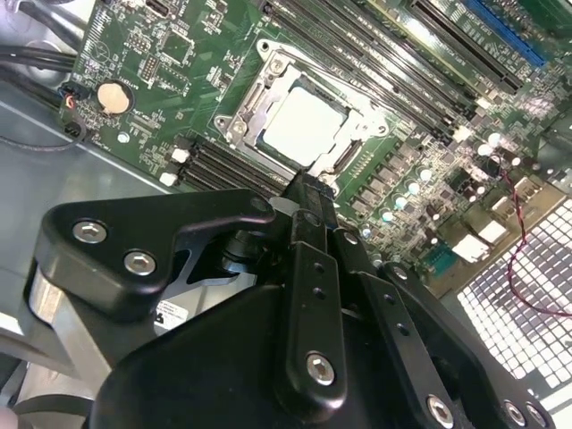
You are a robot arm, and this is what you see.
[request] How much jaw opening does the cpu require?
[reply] Probably around 4.4 cm.
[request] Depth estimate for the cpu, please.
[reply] Estimated at 23.5 cm.
